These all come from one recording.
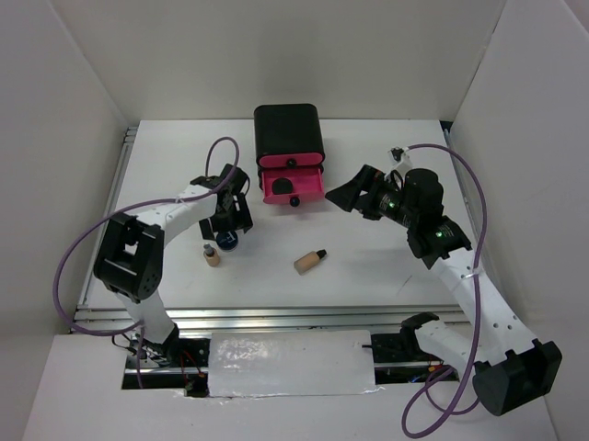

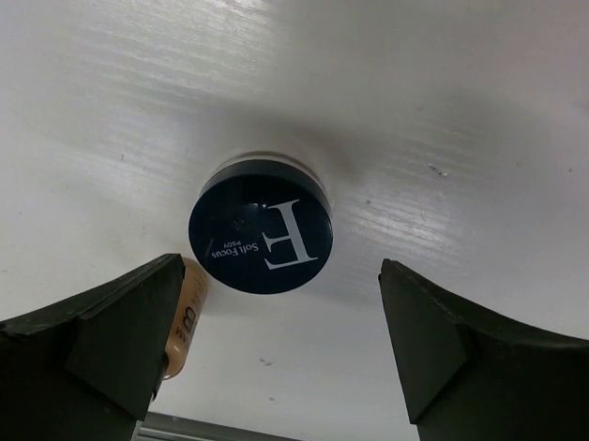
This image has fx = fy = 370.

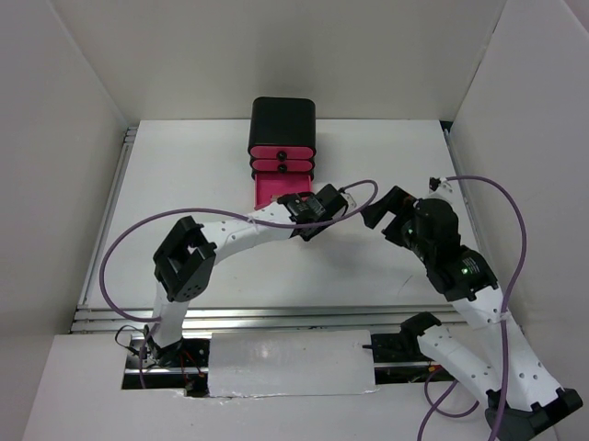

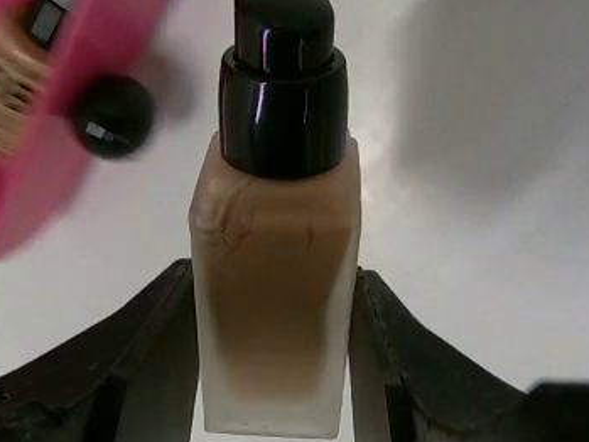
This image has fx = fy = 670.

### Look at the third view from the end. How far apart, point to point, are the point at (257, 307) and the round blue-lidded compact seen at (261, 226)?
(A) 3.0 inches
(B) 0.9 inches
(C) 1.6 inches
(A) 3.0 inches

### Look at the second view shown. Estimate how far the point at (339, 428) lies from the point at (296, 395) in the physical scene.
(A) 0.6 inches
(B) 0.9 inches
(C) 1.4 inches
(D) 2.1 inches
(D) 2.1 inches

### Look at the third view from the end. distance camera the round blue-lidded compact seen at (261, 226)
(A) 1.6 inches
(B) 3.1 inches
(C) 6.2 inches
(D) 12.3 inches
(C) 6.2 inches

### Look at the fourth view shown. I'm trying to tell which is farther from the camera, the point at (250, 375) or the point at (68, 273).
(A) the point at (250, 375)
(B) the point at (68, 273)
(B) the point at (68, 273)

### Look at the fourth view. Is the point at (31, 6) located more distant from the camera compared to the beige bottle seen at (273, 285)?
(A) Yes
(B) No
(A) Yes

